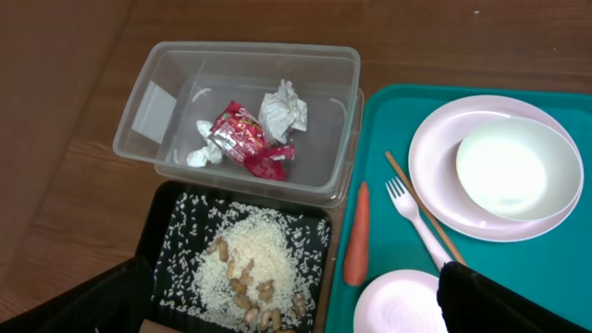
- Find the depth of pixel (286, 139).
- It's roughly 428 mm from the lens.
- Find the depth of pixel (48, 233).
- It's roughly 519 mm from the lens.
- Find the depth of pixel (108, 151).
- It's roughly 543 mm from the lens.
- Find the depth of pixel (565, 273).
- It's roughly 327 mm from the lens.
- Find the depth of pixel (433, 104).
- It's roughly 420 mm from the lens.
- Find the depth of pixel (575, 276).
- It's roughly 324 mm from the lens.
